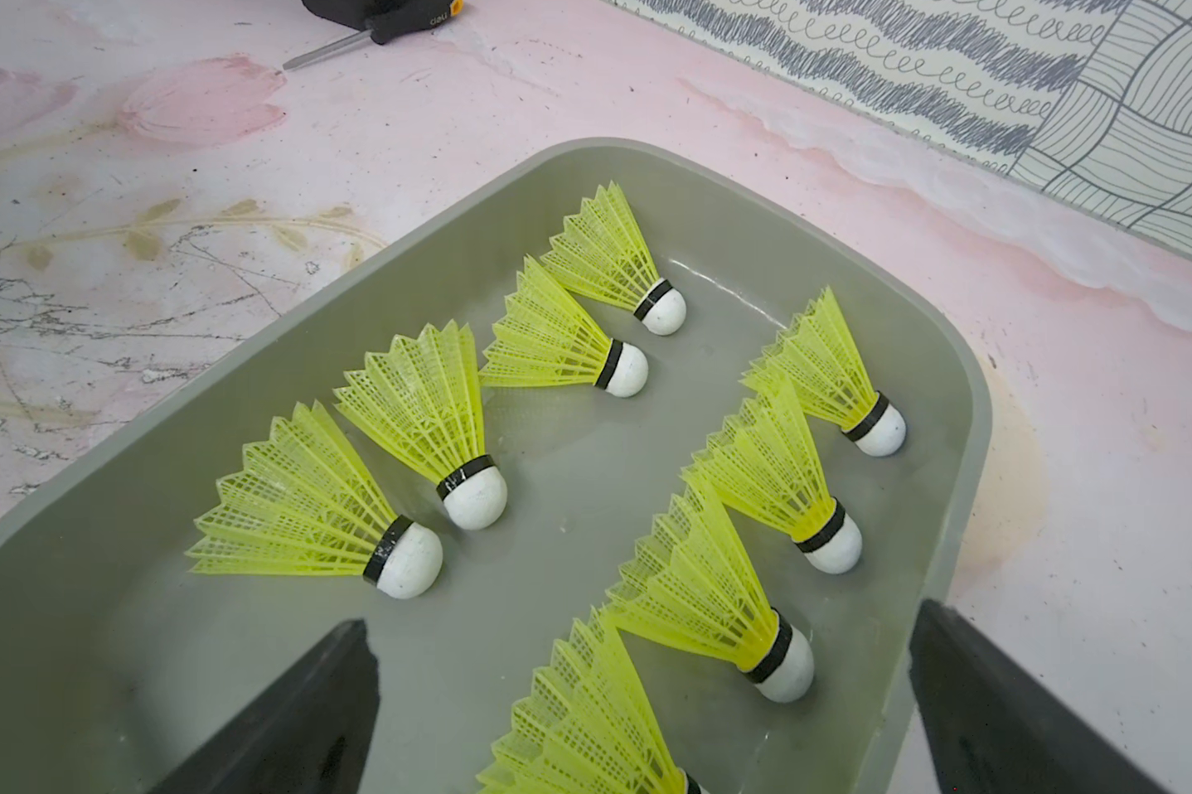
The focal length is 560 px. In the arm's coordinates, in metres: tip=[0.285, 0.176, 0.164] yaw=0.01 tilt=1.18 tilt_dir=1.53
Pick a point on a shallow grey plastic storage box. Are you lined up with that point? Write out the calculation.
Shallow grey plastic storage box: at (75, 658)
Going straight down, the gripper lands at: (605, 727)
Offset right in the picture ≈ -0.183 m
Offset up in the picture ≈ 0.018 m
Picture right, in the arm's axes = (cos(yaw), sin(yaw)) = (cos(0.01), sin(0.01)) = (1.000, 0.010)
Picture up, in the arm's axes = (-sin(yaw), cos(yaw)) = (-0.010, 1.000)
Move = offset right * picture right + offset up * picture up = -0.183 * (1.000, 0.010) + 0.018 * (-0.010, 1.000) = (-0.183, 0.016) m
New position = tip + move = (0.285, 0.176) + (-0.183, 0.016) = (0.102, 0.192) m
Distance to move = sqrt((-0.183)^2 + 0.016^2) = 0.184 m
Lined up (within 0.02 m)? 0.184 >= 0.02, so no
